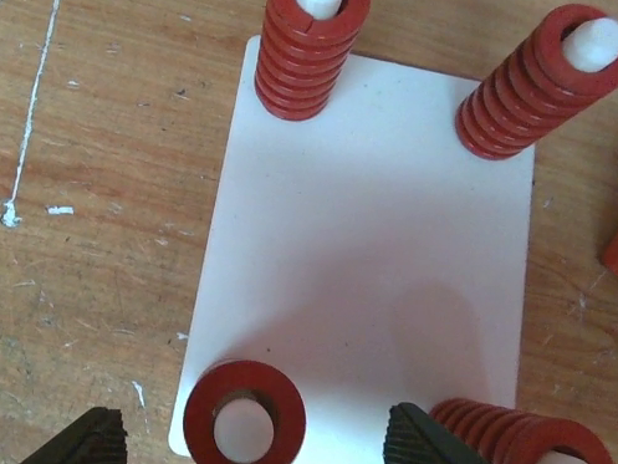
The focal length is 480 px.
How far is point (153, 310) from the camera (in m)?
0.184
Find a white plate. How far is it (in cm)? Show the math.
Location: (381, 240)
Opposite edges: (207, 243), (522, 305)
Span in pixels = sqrt((522 - 207)^2 + (305 - 243)^2) = 321 px
Physical span ≈ 12.0 cm
Distance from the camera = focal length * physical span / span in pixels = 480 * 12.0 / 321 = 17.9 cm
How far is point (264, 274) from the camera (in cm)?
17.5
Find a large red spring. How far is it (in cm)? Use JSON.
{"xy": [244, 422], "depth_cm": 11.3}
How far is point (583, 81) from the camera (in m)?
0.135
